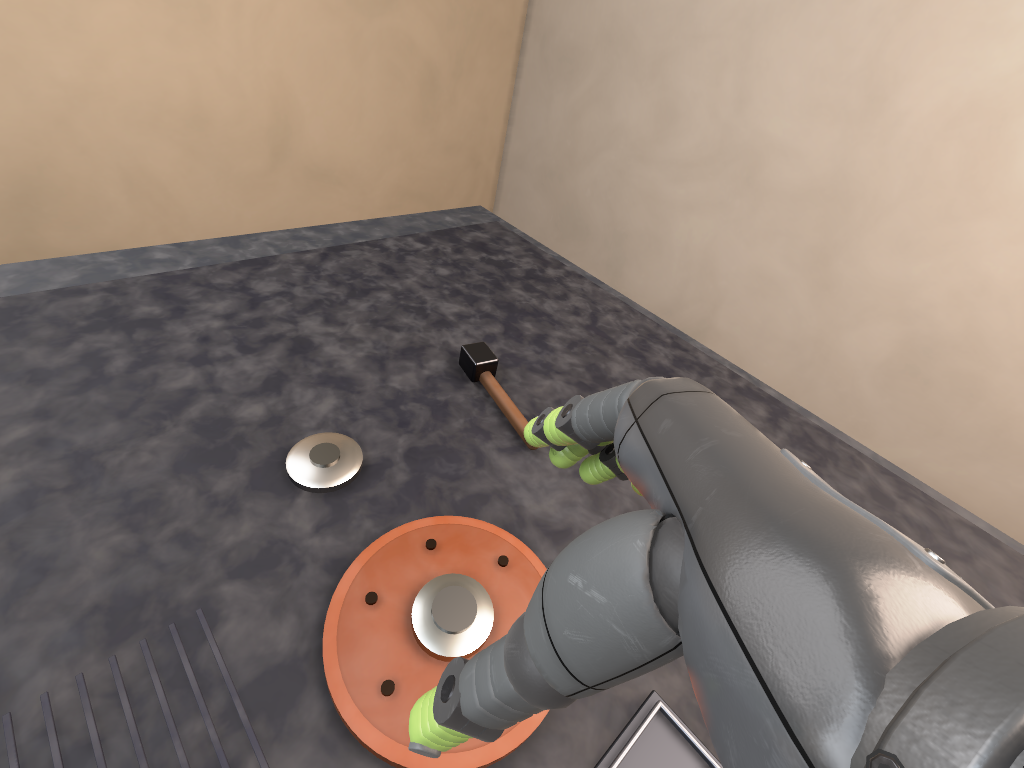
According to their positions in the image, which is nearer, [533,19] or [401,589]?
[401,589]

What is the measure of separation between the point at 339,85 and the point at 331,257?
1444 mm

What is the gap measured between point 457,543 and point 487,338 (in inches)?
17.18

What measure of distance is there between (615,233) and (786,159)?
2.668 ft

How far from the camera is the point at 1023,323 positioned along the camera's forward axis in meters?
1.45

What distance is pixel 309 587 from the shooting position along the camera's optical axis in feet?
1.58

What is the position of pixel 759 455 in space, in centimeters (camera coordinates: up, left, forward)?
(-1.5, -5.1, 9.6)

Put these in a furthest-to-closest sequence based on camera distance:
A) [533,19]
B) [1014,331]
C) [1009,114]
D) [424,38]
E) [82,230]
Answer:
1. [533,19]
2. [424,38]
3. [82,230]
4. [1014,331]
5. [1009,114]

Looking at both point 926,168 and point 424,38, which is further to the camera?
point 424,38

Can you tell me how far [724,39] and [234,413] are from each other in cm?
212.5

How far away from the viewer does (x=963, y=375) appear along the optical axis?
5.240 feet

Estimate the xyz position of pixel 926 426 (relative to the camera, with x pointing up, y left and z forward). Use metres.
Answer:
(-0.155, -1.511, 1.718)

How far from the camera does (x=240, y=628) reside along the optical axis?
441 millimetres

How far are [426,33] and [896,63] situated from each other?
178.9 cm

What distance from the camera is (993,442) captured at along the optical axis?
1.60 metres

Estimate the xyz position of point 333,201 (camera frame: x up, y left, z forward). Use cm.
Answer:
(87.5, 85.6, 226.0)

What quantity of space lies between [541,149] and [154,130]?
5.668 ft

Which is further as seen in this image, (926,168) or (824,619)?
(926,168)

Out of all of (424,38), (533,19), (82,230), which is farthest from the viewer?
(533,19)

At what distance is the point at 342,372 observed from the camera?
732mm

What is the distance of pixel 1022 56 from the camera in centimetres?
129.1

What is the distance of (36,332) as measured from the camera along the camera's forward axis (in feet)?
2.20

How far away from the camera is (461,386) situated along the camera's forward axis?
76.1 cm
